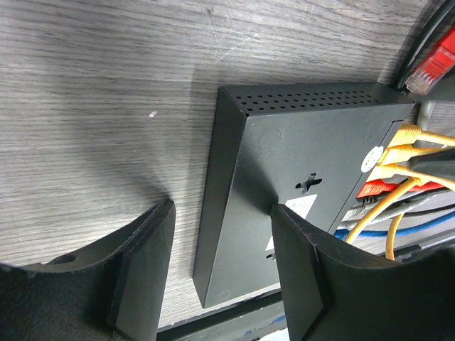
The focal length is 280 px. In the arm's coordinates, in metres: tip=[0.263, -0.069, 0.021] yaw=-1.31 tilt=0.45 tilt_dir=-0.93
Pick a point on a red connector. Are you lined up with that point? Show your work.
Red connector: pixel (439, 62)
Spot straight below the gripper: (221, 206)
Offset right in the picture ≈ 0.120 m
Offset up in the picture ≈ 0.062 m
Picture right, in the arm's axes = (cos(yaw), sin(yaw)) = (cos(-1.31), sin(-1.31)) = (0.258, -0.966)
Picture up, in the arm's axes = (-sin(yaw), cos(yaw)) = (0.966, 0.258)
Move = offset right × picture right + offset up × picture up = 0.120 × (0.258, -0.966) + 0.062 × (0.966, 0.258) = (0.091, -0.100) m
Target = tip + move = (0.263, -0.069) + (0.091, -0.100) = (0.354, -0.169) m
Length of the move = √(0.091² + (-0.100)²) = 0.135 m
Lined up (within 0.02 m)? 0.135 ≥ 0.02, so no
